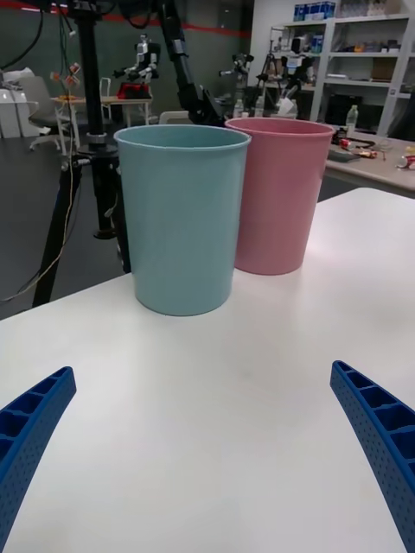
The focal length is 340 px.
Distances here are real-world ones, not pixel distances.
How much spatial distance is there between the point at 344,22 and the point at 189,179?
758.3cm

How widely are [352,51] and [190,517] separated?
7805 mm

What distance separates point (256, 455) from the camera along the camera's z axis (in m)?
0.302

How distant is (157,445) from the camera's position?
1.005ft

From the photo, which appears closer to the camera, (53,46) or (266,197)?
(266,197)

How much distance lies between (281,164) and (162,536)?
0.431 metres

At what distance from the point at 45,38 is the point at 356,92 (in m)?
5.676

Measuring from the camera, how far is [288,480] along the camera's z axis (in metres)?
0.284

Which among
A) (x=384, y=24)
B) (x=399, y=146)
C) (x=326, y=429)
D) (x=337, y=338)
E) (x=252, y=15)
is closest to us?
(x=326, y=429)

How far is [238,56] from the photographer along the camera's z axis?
7.037 m

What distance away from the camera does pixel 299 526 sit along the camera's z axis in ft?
0.837

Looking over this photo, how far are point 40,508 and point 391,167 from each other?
1871 millimetres

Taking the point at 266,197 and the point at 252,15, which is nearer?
the point at 266,197

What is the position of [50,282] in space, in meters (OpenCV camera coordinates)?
(-0.386, 0.009, 0.842)

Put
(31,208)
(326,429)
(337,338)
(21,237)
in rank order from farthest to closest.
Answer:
(31,208), (21,237), (337,338), (326,429)

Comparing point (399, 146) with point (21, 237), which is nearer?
point (399, 146)

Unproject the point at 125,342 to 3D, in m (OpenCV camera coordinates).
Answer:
(-0.099, 0.079, 0.421)

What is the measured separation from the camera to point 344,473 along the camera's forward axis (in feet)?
0.954

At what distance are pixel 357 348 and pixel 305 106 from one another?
25.594ft

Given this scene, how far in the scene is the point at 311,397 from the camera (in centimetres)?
35.9

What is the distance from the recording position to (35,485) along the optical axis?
0.273m

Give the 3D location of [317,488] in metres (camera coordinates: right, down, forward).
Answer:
(0.093, 0.174, 0.279)

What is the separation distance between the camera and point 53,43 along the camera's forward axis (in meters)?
5.871
